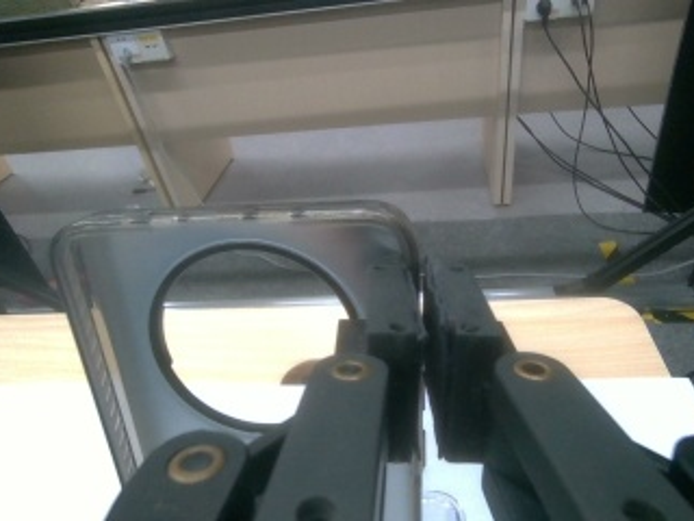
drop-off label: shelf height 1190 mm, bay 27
> how far behind the panel at <235, 315>, depth-wise, is the spot at pixel <384, 150>?
1.67 meters
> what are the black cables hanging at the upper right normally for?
carrying power or data
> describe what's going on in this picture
a black two-fingered gripper is at the edge of a clear, rounded case-like object with a big dark ring on it. below it is a light wood table with a bright white surface on top. behind that there's a grey floor, beige desk partitions and some loose black cables.
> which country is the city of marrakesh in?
marrakesh is in morocco.
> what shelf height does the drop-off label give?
1190 mm
> how far between the spot at pixel <306, 74> and the panel at <235, 315>
1.17 meters
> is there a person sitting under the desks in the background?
no, nobody's there
